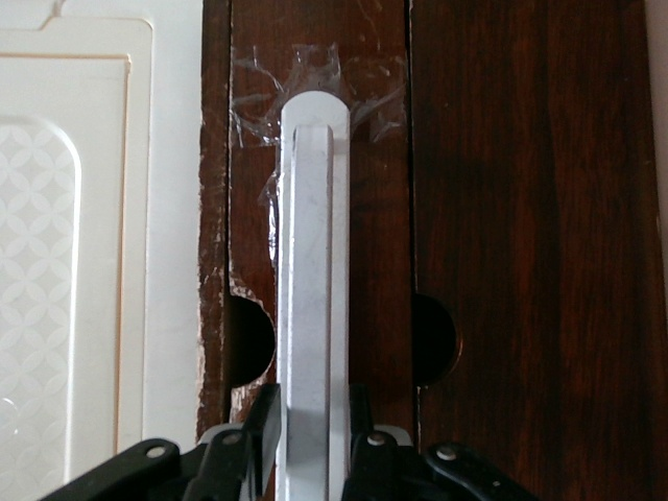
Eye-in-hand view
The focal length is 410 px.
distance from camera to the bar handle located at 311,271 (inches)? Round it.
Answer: That's 6 inches.
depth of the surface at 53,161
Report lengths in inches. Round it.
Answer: Its depth is about 8 inches.
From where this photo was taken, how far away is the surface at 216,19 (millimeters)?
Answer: About 186 millimeters from the camera.
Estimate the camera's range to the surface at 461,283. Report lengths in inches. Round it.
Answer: About 7 inches.
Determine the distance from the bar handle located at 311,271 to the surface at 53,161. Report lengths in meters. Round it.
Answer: ~0.15 meters
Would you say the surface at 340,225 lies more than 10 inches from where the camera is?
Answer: no
